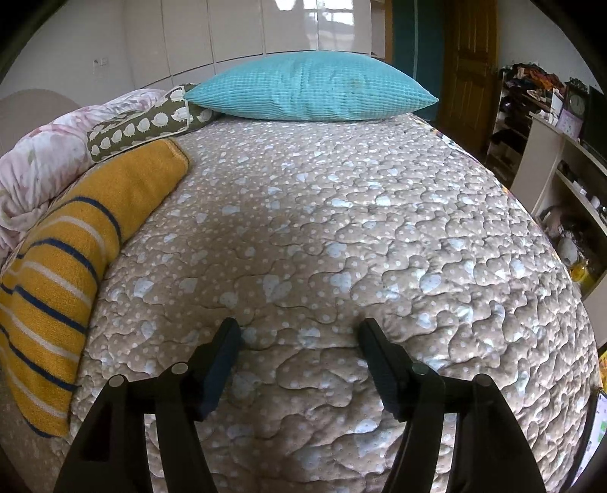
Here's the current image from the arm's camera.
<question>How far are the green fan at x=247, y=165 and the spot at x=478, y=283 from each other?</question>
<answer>No green fan in view</answer>
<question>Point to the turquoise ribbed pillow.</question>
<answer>x=311, y=87</answer>
